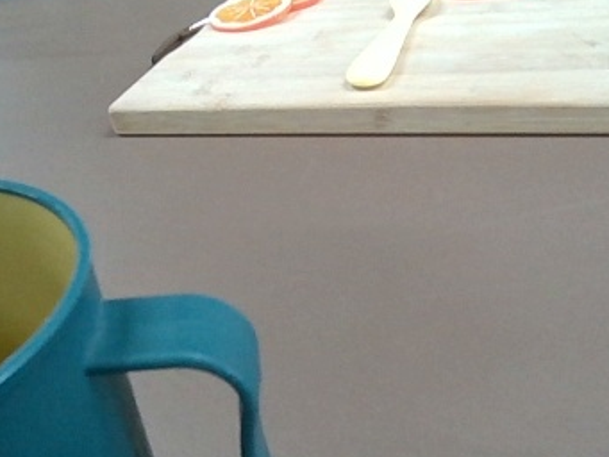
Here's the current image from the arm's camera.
[INFO] the spot at pixel column 265, row 163 depth: 34.6 centimeters
[INFO] distance the spot at pixel column 349, row 218 to the spot at pixel column 158, row 257: 8.2 centimeters
[INFO] farther one between the spot at pixel column 158, row 257 and the spot at pixel column 175, row 97: the spot at pixel column 175, row 97
[INFO] the spot at pixel column 349, row 218 depth from viewpoint: 29.5 centimeters
[INFO] estimated depth of the spot at pixel column 190, row 393: 22.1 centimeters
[INFO] the spot at pixel column 247, row 202 depth: 31.7 centimeters
